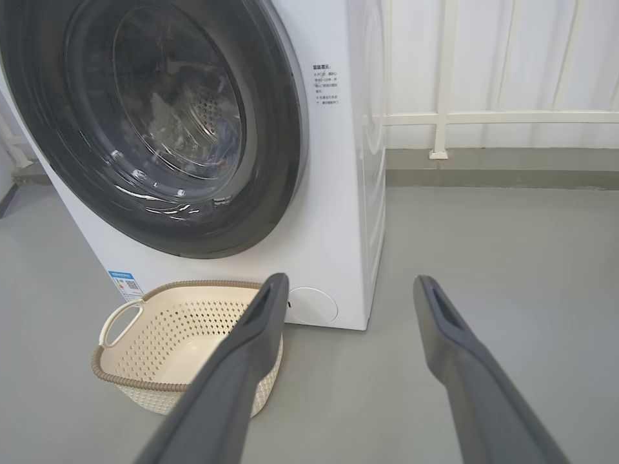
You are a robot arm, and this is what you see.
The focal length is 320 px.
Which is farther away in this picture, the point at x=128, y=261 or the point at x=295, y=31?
The point at x=128, y=261 is the more distant one.
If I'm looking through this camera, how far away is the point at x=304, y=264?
It's about 0.550 m away.
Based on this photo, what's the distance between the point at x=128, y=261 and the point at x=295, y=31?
They're about 0.552 m apart.
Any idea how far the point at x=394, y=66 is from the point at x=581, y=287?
0.888 m or so.
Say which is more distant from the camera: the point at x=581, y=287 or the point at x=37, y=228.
The point at x=37, y=228 is the farther one.
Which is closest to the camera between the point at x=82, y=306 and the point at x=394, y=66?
The point at x=82, y=306 is in front.
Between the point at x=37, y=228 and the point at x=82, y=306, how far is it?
I get 0.650 m.
